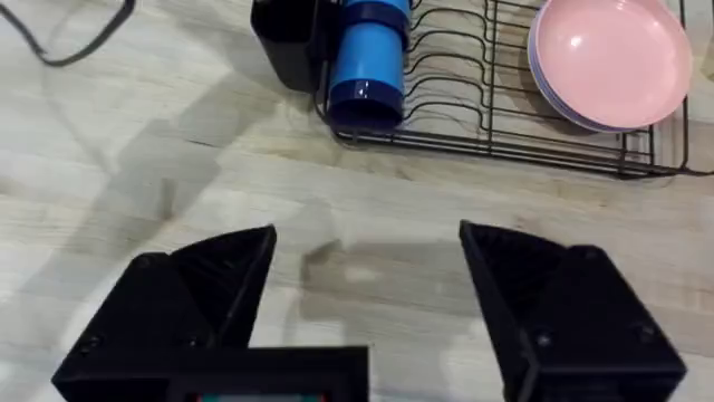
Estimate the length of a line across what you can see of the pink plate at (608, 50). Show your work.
Real size: about 18.1 cm
Edge pixels: (530, 65), (692, 65)
Apparent size = 692 - 530 = 162 px
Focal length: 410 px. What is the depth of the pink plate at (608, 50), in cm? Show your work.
Distance = focal length * real size / apparent size = 410 * 18.1 / 162 = 45.8 cm
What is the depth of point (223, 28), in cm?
47.3
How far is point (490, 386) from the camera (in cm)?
42.4
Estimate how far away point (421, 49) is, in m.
0.488
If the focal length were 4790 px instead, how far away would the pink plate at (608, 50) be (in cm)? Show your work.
Distance = focal length * real size / apparent size = 4790 * 18.1 / 162 = 535.2 cm
